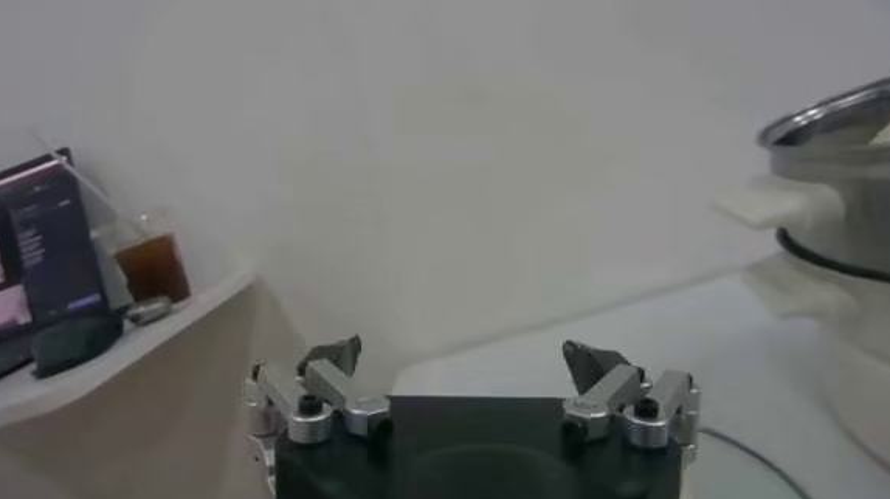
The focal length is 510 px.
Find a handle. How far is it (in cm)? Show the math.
Location: (777, 202)
Edges: (719, 198), (844, 208)
Size in pixels = sqrt((844 - 719)^2 + (208 - 198)^2) = 125 px
Physical size ≈ 7.0 cm
Depth = focal length * physical size / size in pixels = 510 * 7.0 / 125 = 28.6 cm
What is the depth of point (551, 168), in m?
0.637
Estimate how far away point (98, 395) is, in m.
0.788
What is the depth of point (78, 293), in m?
0.710
